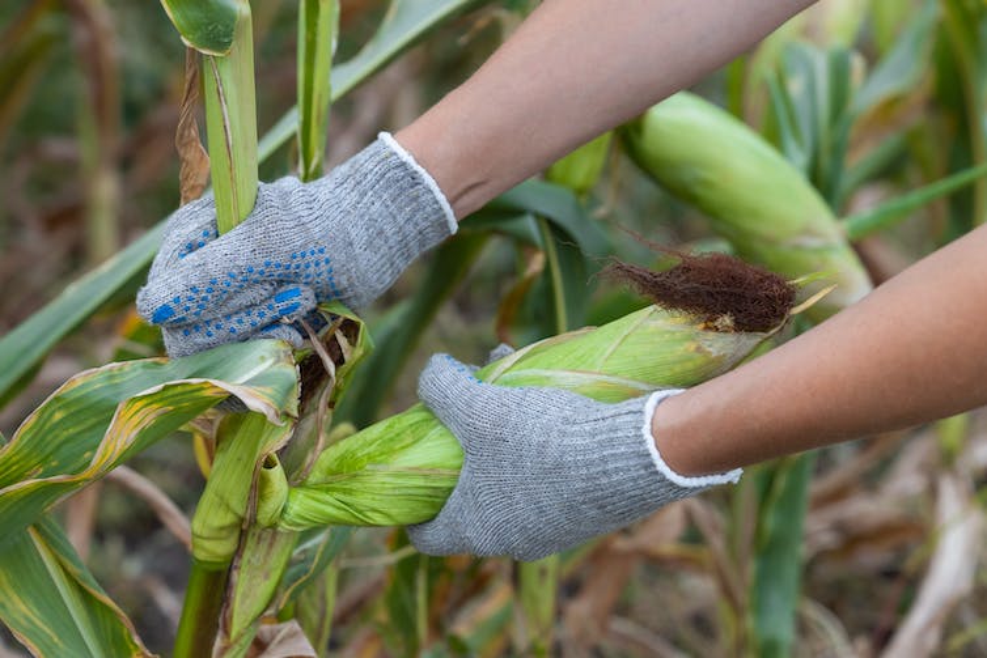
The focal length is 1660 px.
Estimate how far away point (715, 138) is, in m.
1.074
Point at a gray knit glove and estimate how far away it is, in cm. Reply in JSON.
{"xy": [542, 467], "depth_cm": 84.8}
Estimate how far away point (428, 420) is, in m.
0.899
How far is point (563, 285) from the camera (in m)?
1.071
